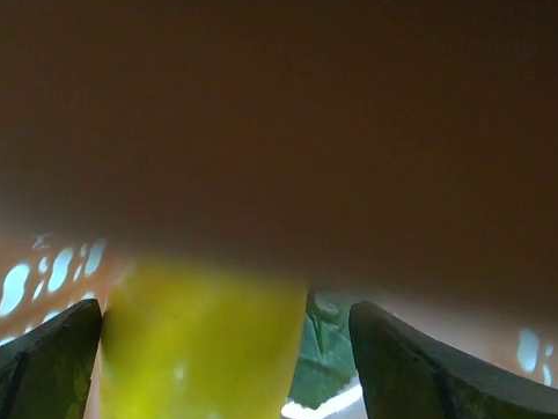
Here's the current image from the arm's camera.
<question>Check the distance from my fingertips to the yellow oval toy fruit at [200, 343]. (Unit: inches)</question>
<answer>1.0</answer>
